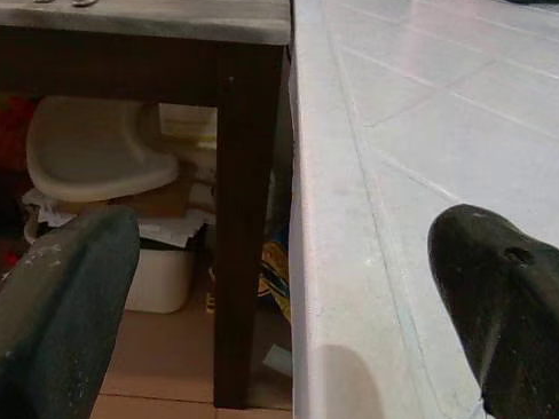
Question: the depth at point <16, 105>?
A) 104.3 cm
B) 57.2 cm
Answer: A

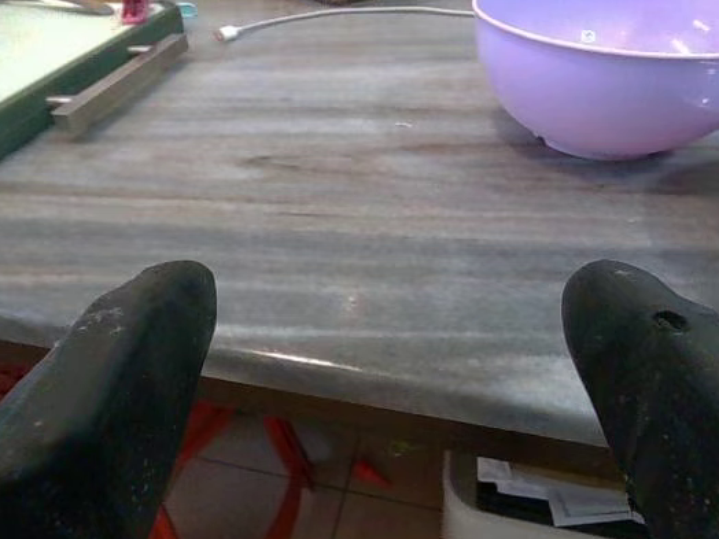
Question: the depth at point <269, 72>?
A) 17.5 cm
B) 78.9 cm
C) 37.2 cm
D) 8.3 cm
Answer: C

